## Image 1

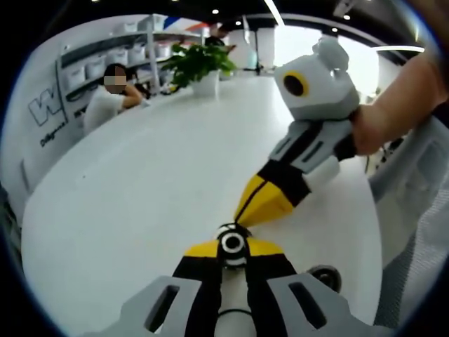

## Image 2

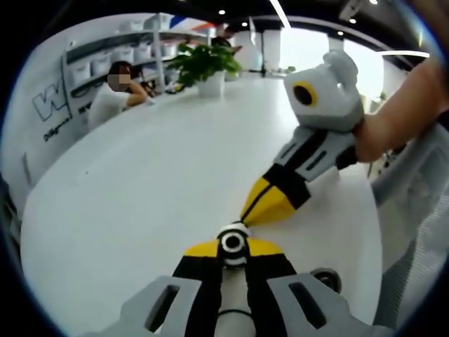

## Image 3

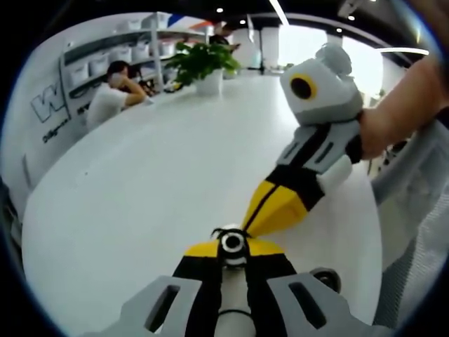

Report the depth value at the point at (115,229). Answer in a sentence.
In camera coordinates, the point at (115,229) has a depth of 15.2 cm.

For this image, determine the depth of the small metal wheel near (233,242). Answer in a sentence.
In this image, the depth of the small metal wheel near (233,242) is roughly 12.4 cm.

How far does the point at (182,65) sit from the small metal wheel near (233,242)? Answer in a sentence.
Measured in 3D, the distance from the small metal wheel near (233,242) to the point at (182,65) is 72.7 cm.

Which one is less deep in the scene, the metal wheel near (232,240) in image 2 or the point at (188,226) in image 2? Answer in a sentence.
Between the metal wheel near (232,240) in image 2 and the point at (188,226) in image 2, the one more in the foreground is the metal wheel near (232,240) in image 2.

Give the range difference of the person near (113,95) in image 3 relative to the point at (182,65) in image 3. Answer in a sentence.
Measured from the camera, the person near (113,95) in image 3 sits behind the point at (182,65) in image 3 by 15.3 cm.

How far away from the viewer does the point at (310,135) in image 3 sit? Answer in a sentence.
The scene depth at the point at (310,135) in image 3 is 13.1 cm.

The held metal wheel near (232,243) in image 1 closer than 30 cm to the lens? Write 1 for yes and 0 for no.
1

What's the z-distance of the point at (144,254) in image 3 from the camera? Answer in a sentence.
The estimated depth of the point at (144,254) in image 3 from the camera is 13.0 cm.

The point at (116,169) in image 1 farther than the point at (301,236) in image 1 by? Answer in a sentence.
The point at (116,169) in image 1 is farther from the camera than the point at (301,236) in image 1 by 12.3 cm.

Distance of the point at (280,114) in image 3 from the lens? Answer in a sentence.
The point at (280,114) in image 3 has a depth from the camera of 39.9 cm.

